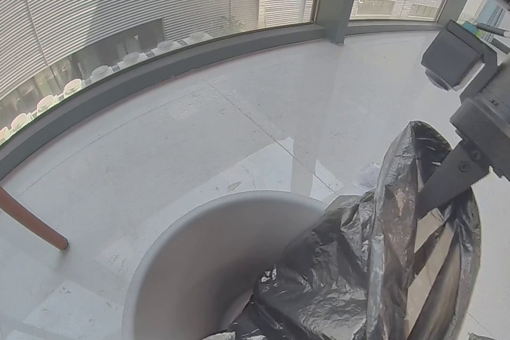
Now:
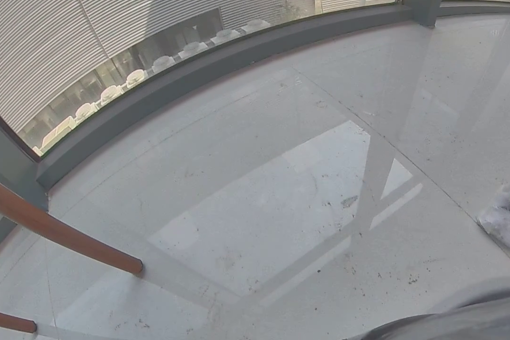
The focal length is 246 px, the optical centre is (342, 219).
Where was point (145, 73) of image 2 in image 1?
[82, 83]
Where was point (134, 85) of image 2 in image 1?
[70, 95]
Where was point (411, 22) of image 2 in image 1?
[322, 40]
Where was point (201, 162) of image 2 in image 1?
[120, 160]
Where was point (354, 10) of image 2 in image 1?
[268, 29]
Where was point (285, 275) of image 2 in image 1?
hidden
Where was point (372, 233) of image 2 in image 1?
hidden
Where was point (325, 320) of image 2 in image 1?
hidden
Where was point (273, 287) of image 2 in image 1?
hidden
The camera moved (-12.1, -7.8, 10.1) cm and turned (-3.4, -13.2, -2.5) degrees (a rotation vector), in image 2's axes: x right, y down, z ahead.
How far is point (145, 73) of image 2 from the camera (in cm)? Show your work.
Same point in image 1: (82, 83)
Lens distortion: too large to triangulate
Depth ≈ 49.0 cm
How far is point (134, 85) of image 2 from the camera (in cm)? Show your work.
Same point in image 1: (70, 95)
Lens distortion: too large to triangulate
Depth ≈ 48.9 cm
